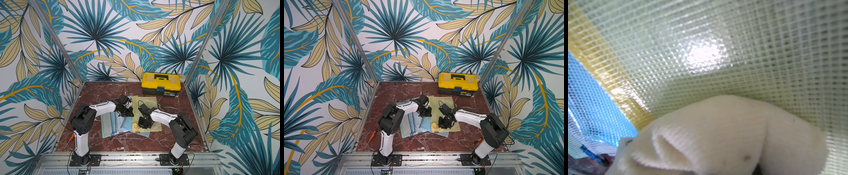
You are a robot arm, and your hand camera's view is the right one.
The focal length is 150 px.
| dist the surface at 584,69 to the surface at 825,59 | 0.160 m |
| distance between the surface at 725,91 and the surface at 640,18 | 0.056 m |
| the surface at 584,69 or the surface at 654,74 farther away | the surface at 584,69 |
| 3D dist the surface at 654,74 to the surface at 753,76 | 0.062 m |
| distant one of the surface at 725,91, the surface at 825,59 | the surface at 725,91 |
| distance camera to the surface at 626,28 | 0.086 m |
